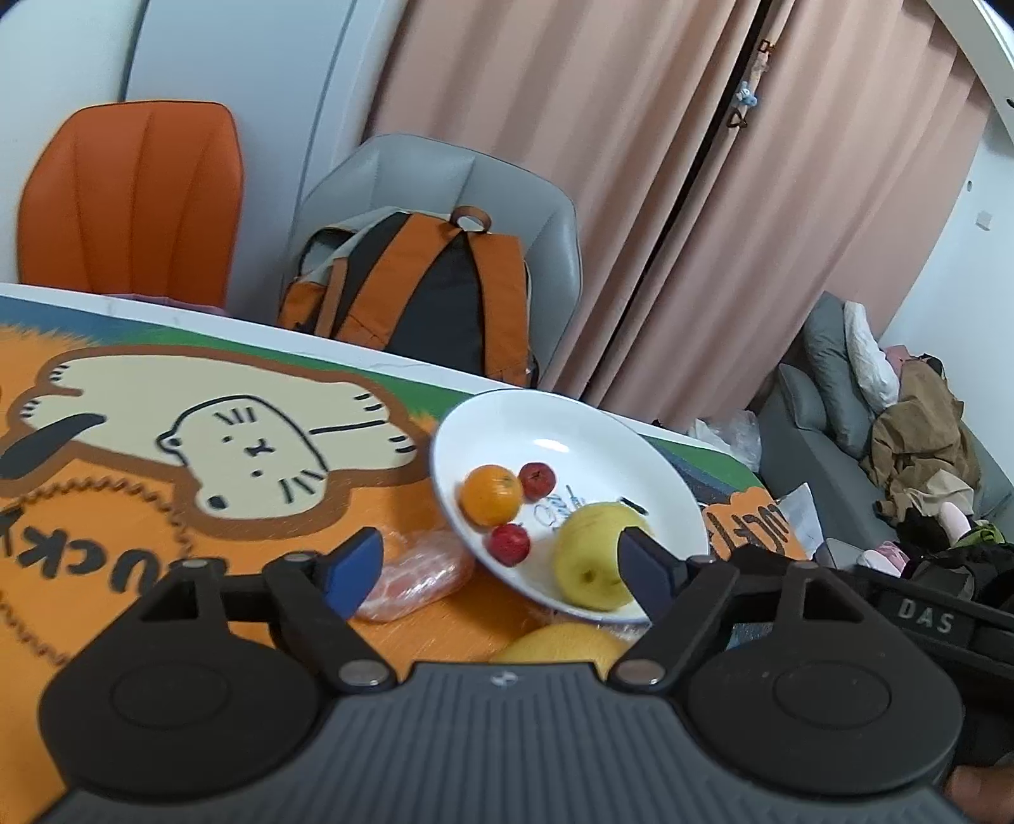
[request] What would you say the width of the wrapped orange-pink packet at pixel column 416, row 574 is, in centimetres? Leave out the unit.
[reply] 3.0
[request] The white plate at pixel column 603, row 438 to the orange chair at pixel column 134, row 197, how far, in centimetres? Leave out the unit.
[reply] 92.8
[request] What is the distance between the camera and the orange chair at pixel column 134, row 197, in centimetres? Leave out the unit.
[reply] 61.4
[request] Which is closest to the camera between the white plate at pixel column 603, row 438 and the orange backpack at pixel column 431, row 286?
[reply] white plate
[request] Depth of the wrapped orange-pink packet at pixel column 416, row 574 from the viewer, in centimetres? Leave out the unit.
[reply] 23.3
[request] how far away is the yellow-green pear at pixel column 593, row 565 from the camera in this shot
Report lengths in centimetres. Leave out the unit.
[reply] 23.9
